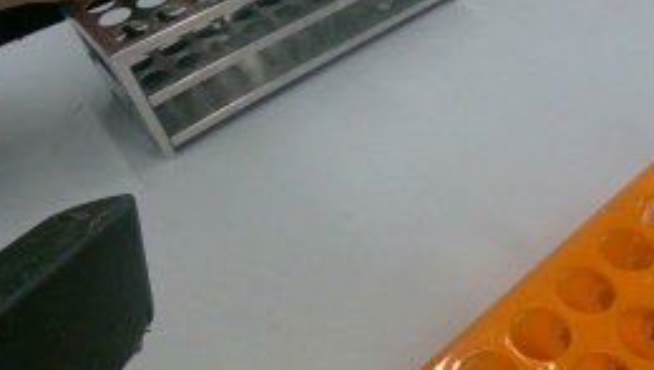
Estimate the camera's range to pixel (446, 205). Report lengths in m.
Maybe 0.270 m.
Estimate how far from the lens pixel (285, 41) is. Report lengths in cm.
Close to 36.0 cm.
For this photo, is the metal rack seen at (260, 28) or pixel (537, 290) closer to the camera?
Pixel (537, 290), I think.
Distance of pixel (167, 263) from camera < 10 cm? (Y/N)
N
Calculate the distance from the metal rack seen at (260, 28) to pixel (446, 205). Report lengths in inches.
I'd say 6.3 in.
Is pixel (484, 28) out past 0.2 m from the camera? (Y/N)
Y
